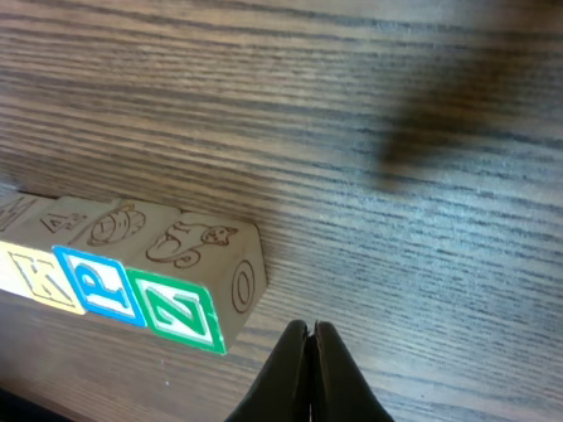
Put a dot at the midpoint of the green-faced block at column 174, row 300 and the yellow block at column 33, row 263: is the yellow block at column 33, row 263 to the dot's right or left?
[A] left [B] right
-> [A] left
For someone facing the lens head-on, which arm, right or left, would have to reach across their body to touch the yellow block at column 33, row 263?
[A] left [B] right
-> [A] left
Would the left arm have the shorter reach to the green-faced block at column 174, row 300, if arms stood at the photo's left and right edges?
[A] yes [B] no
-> [A] yes
